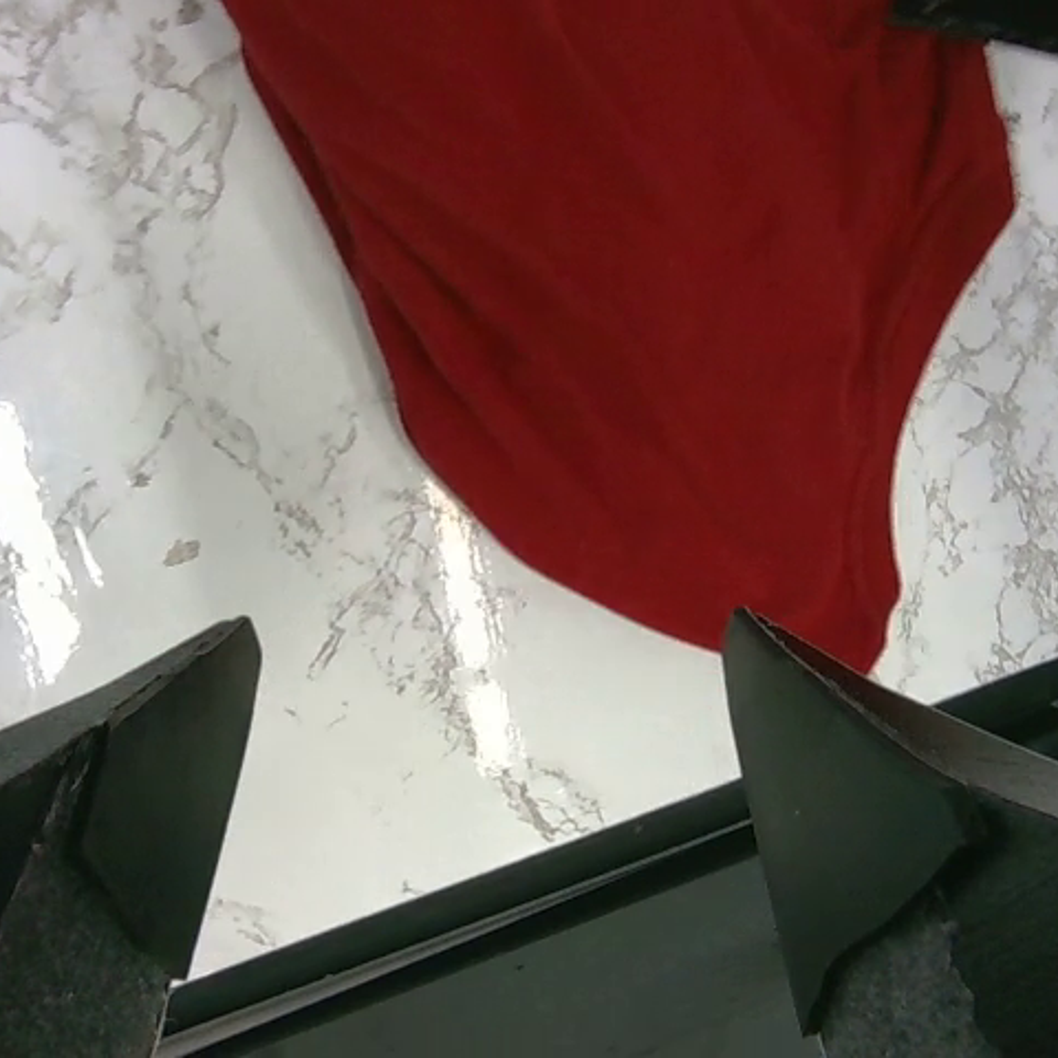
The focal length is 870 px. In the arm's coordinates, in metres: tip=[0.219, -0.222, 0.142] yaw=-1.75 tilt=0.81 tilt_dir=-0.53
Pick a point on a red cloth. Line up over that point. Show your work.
Red cloth: pixel (662, 243)
Going straight down, the gripper lands at: (349, 541)
Gap right in the picture ~ 0.096 m
Gap up in the picture ~ 0.093 m
Picture right, in the arm's axes = (cos(yaw), sin(yaw)) = (cos(-1.75), sin(-1.75)) = (-0.178, -0.984)
Picture up, in the arm's axes = (-sin(yaw), cos(yaw)) = (0.984, -0.178)
Move = gap right * picture right + gap up * picture up = 0.096 * (-0.178, -0.984) + 0.093 * (0.984, -0.178) = (0.074, -0.111) m
Goal = tip + move = (0.219, -0.222) + (0.074, -0.111) = (0.293, -0.333) m
Distance to move = sqrt(0.074**2 + (-0.111)**2) = 0.133 m
Lined up before moving (within 0.02 m)? 0.133 >= 0.02, so no
